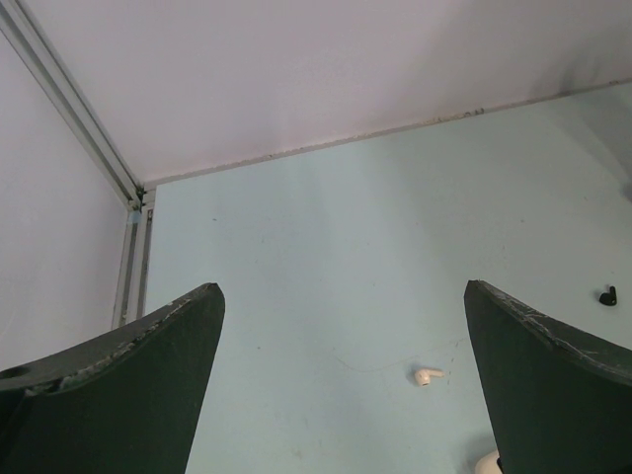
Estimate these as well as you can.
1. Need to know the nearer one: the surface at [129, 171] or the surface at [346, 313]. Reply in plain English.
The surface at [346, 313] is nearer the lens.
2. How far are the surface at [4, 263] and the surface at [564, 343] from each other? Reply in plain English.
It's about 51.0 cm.
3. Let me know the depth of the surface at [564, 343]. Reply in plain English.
That's 8.5 cm.
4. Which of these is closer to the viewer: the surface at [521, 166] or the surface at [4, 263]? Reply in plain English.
The closer one is the surface at [4, 263].
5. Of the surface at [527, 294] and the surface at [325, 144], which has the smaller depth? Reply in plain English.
The surface at [527, 294] is the nearer one.
